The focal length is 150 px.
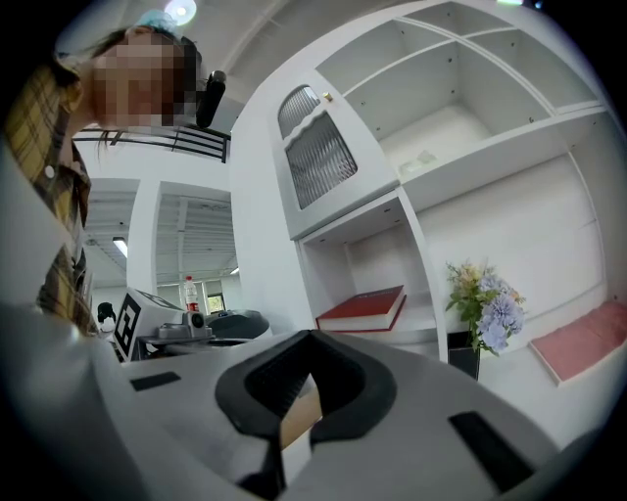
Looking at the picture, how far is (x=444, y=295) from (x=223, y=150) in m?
2.776

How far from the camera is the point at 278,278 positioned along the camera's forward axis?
863mm

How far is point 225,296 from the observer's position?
181.66 inches

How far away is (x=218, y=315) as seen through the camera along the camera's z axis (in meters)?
0.531

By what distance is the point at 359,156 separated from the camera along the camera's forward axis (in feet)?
0.861

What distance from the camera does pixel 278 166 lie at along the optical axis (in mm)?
434

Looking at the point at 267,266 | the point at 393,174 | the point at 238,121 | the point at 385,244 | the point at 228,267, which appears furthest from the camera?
the point at 228,267

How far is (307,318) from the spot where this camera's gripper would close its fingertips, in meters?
0.665

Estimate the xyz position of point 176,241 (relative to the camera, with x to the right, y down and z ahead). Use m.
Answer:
(-2.397, -0.192, 2.052)

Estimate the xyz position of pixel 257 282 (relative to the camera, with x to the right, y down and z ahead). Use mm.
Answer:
(-421, 226, 1055)

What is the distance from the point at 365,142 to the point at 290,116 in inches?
13.73

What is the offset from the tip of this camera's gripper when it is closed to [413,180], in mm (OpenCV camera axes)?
(184, -180, 111)

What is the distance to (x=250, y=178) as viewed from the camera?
113.4cm

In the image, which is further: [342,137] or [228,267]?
[228,267]

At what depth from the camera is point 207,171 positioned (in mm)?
1314

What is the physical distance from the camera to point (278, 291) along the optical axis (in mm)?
870

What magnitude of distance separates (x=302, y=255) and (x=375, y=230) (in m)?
0.240

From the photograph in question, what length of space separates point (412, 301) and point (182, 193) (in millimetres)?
1993

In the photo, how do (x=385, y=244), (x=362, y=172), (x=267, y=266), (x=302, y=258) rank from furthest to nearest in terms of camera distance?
(x=267, y=266) > (x=385, y=244) > (x=302, y=258) > (x=362, y=172)

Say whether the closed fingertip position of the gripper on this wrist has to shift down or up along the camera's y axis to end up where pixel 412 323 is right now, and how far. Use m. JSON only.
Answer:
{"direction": "down", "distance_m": 0.079}

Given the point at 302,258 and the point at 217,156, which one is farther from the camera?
the point at 217,156

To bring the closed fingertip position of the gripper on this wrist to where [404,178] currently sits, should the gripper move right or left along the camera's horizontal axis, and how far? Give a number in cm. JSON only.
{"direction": "right", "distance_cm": 16.7}

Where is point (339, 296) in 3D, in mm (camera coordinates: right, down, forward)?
(81, 141, 448)

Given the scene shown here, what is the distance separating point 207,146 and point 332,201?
2535 mm

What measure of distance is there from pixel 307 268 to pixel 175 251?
3.407 meters

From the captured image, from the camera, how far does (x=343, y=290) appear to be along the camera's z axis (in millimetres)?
473
